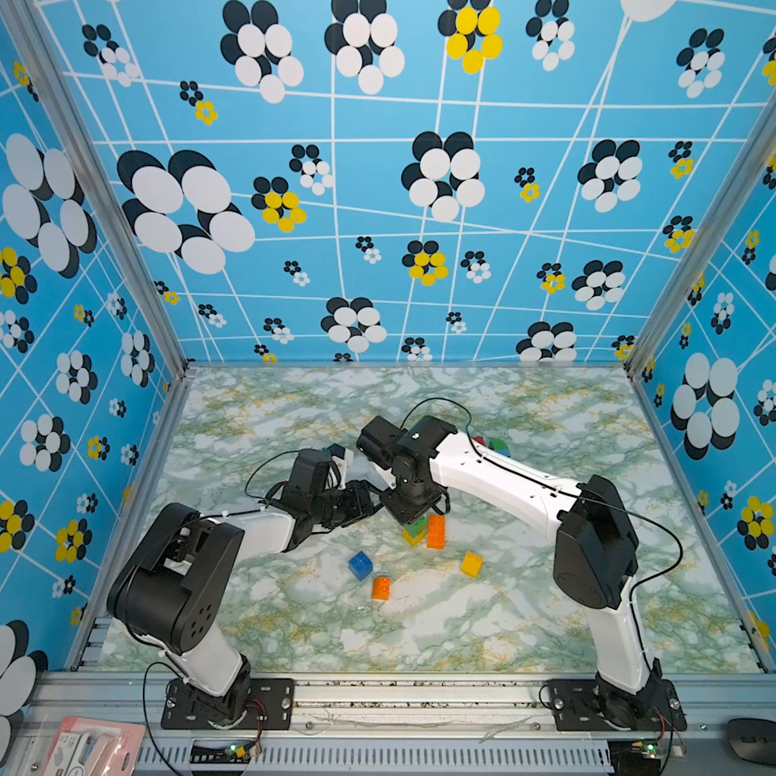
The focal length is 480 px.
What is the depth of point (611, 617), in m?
0.553
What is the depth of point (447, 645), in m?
0.813
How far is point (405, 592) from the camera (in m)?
0.862
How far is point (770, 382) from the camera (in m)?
0.843
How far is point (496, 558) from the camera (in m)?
0.909
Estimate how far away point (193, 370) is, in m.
1.243
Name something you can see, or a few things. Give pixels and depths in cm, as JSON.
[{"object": "yellow lego brick", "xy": [473, 564], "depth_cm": 88.4}, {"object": "blue lego brick", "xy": [360, 566], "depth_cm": 86.0}, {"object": "black computer mouse", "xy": [756, 740], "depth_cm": 70.1}, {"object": "small orange lego brick", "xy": [382, 587], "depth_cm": 84.9}, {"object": "aluminium front rail", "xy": [478, 723], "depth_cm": 73.9}]
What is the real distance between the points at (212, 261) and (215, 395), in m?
0.319
